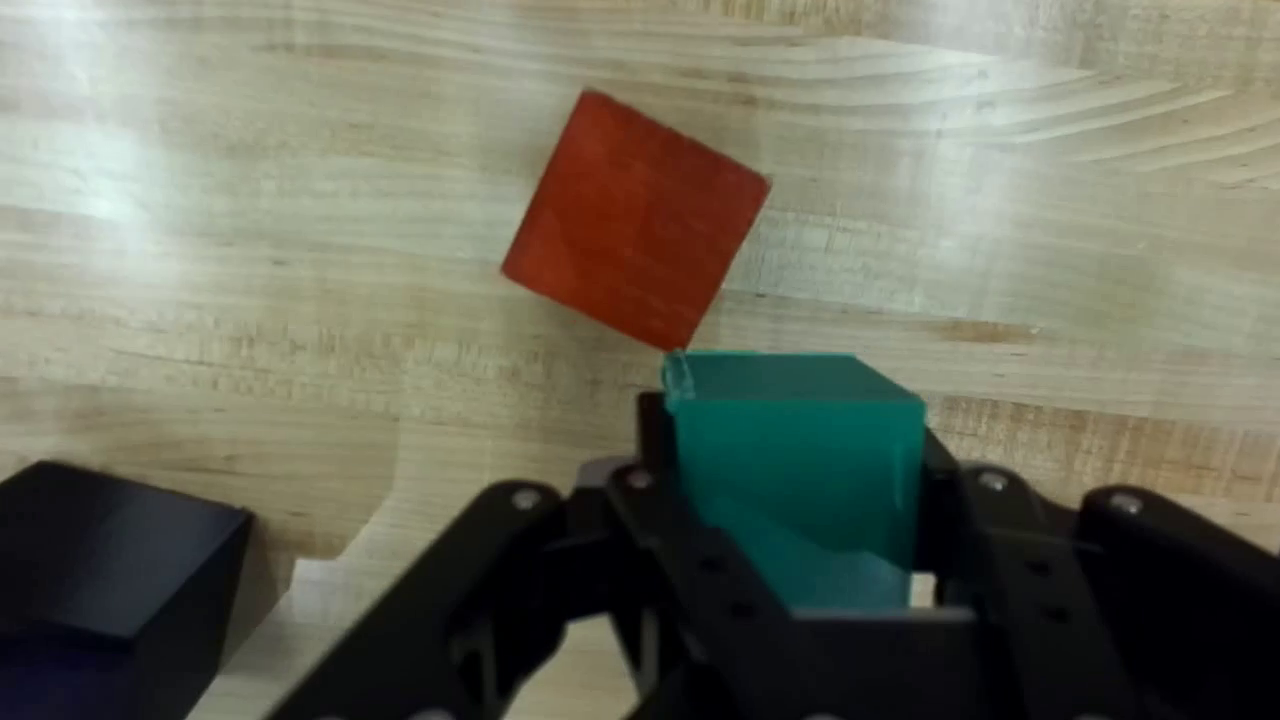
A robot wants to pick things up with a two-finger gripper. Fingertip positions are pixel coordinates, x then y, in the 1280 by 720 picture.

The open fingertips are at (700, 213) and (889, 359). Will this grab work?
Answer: No

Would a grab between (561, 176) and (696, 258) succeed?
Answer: No

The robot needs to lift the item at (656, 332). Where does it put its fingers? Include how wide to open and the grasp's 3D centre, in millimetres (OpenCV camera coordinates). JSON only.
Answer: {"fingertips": [[509, 157], [744, 275]], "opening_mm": 72, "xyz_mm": [-3, -39, 202]}

